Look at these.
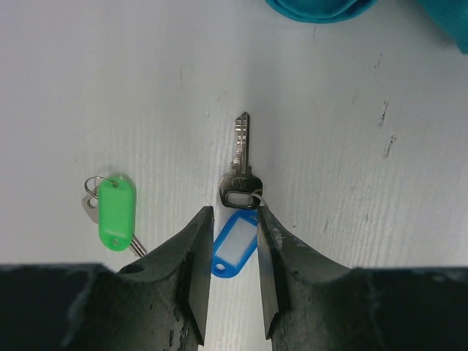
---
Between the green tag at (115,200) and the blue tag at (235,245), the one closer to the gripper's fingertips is the blue tag.
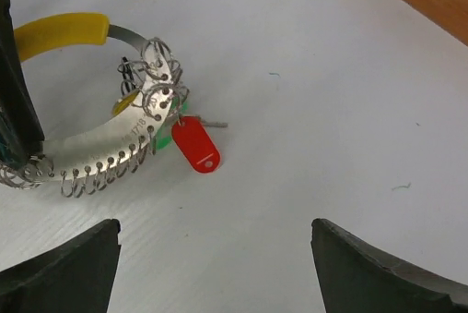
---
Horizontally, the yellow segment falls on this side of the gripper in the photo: left
